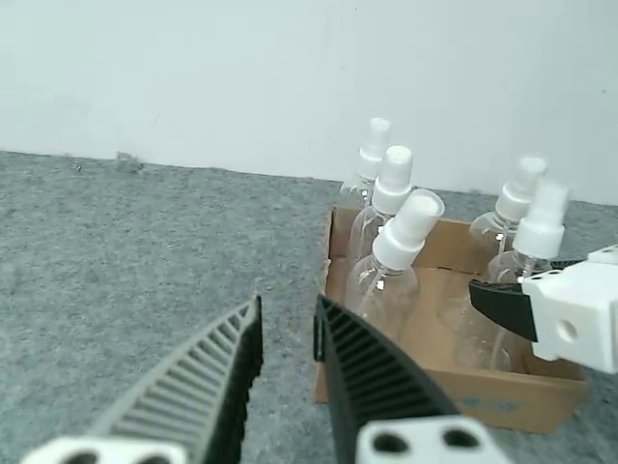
The image puts the plain white wall at (194, 78) at a depth of 17.0in.
From the camera's viewpoint, the closer of the spot at (14, 389) and the spot at (233, 143) is the spot at (14, 389).
From the viewpoint of this photo, the spot at (277, 141) is 18.6in away.
The estimated depth of the spot at (338, 275) from the camera is 14.2in.
The z-distance from the camera to the spot at (132, 334) is 12.0in.
